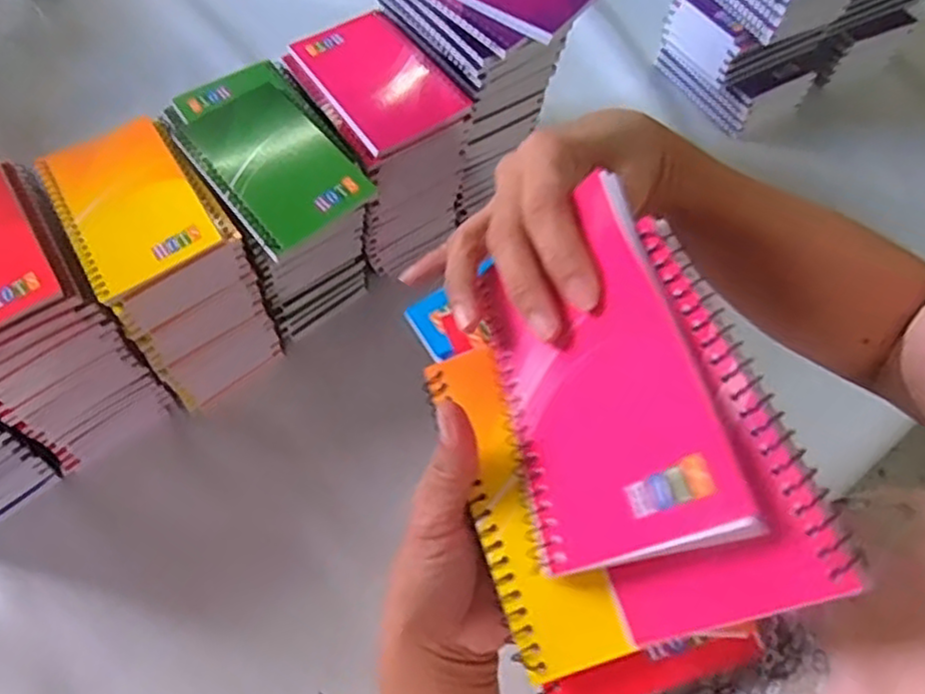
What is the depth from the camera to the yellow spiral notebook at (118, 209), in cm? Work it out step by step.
Edge pixels: (94, 139), (162, 277)
Real size parallel to the image plane ≈ 10.1 cm
Size in the image = √((162 − 94)² + (277 − 139)²) = 154 px
Focal length ≈ 680 px
Depth = focal length × real size ÷ size in the image = 680 × 10.1 ÷ 154 = 44.6 cm
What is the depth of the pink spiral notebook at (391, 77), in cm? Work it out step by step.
Edge pixels: (335, 25), (426, 136)
Real size parallel to the image plane ≈ 10.8 cm
Size in the image = √((426 − 335)² + (136 − 25)²) = 144 px
Depth = focal length × real size ÷ size in the image = 680 × 10.8 ÷ 144 = 51.0 cm
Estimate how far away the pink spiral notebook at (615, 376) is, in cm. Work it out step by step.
Edge pixels: (589, 175), (679, 552)
Real size parallel to the image plane ≈ 14.5 cm
Size in the image = √((679 − 589)² + (552 − 175)²) = 388 px
Depth = focal length × real size ÷ size in the image = 680 × 14.5 ÷ 388 = 25.4 cm
